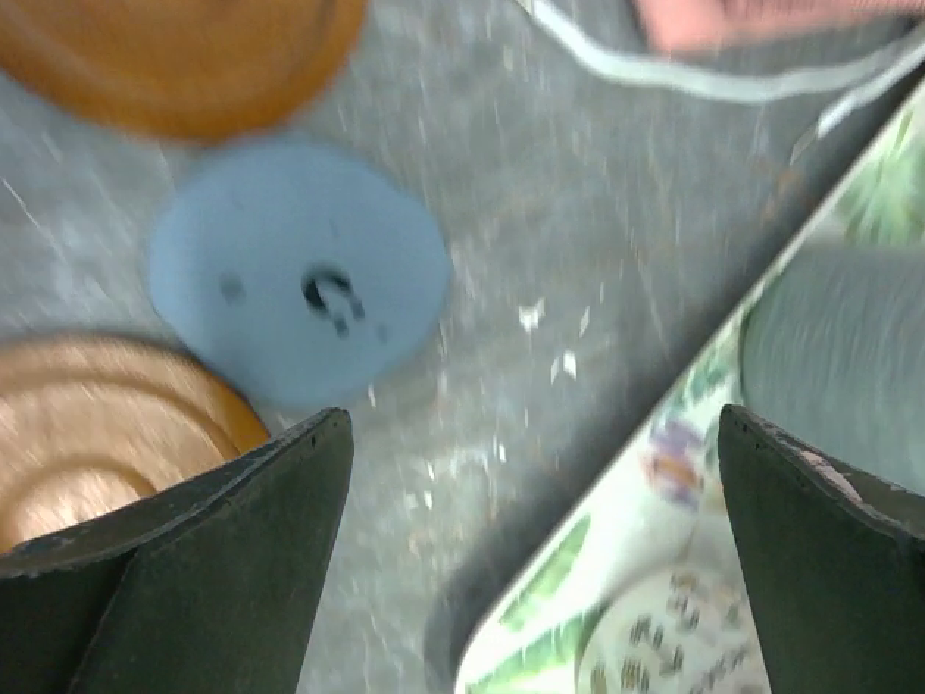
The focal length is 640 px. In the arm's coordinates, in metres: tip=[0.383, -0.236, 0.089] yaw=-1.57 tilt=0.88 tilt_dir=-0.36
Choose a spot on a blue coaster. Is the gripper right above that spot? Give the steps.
Blue coaster: at (302, 266)
Going straight down, the gripper lands at: (438, 380)
Offset right in the picture ~ -0.045 m
Offset up in the picture ~ 0.039 m
Picture right, in the arm's axes = (cos(yaw), sin(yaw)) = (cos(-1.57), sin(-1.57)) = (0.001, -1.000)
Picture up, in the arm's axes = (-sin(yaw), cos(yaw)) = (1.000, 0.001)
Move = offset right * picture right + offset up * picture up = -0.045 * (0.001, -1.000) + 0.039 * (1.000, 0.001) = (0.039, 0.045) m
New position = tip + move = (0.383, -0.236) + (0.039, 0.045) = (0.422, -0.191) m
Length of the move = sqrt(0.039**2 + 0.045**2) = 0.060 m
Lined up (within 0.02 m)? 0.060 >= 0.02, so no
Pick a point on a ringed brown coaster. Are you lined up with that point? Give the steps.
Ringed brown coaster: at (177, 62)
Going straight down, the gripper lands at: (438, 380)
Offset right in the picture ~ -0.077 m
Offset up in the picture ~ 0.094 m
Picture right, in the arm's axes = (cos(yaw), sin(yaw)) = (cos(-1.57), sin(-1.57)) = (0.001, -1.000)
Picture up, in the arm's axes = (-sin(yaw), cos(yaw)) = (1.000, 0.001)
Move = offset right * picture right + offset up * picture up = -0.077 * (0.001, -1.000) + 0.094 * (1.000, 0.001) = (0.094, 0.077) m
New position = tip + move = (0.383, -0.236) + (0.094, 0.077) = (0.477, -0.159) m
Length of the move = sqrt(0.094**2 + 0.077**2) = 0.122 m
Lined up (within 0.02 m)? 0.122 >= 0.02, so no
